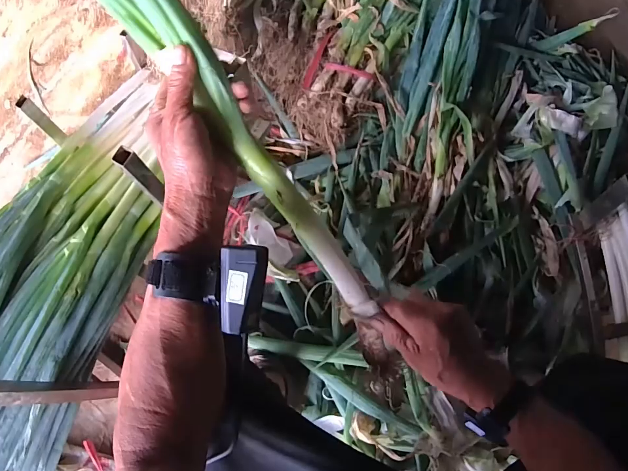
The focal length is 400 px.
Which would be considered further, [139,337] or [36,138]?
[36,138]

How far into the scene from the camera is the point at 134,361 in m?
0.288

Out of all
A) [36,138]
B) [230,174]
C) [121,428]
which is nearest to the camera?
[121,428]

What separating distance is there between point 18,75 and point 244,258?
1.483 m

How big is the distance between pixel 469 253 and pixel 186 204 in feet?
2.121

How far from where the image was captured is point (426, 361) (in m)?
0.373

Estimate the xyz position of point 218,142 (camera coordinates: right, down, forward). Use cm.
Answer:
(-8.3, -8.1, 33.7)

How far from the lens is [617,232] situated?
1.950 feet

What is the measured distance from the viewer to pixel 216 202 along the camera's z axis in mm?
328

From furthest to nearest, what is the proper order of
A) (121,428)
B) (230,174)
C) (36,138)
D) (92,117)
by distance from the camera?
(36,138) > (92,117) > (230,174) > (121,428)

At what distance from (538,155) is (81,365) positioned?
981mm

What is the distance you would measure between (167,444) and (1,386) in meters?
0.301

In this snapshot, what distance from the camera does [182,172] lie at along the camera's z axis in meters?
0.305

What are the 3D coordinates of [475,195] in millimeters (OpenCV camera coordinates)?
(351, -87, 823)

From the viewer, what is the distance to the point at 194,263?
0.306 meters

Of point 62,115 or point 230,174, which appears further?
point 62,115

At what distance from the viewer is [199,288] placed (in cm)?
30.6

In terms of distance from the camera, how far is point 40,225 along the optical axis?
59.5 centimetres

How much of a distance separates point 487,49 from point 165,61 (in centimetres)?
80.8

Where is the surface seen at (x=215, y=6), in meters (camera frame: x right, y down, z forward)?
(-0.251, -0.593, 0.898)

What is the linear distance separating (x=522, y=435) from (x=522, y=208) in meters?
0.637

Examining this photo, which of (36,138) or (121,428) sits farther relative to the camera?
(36,138)

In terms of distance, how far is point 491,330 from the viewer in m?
0.783
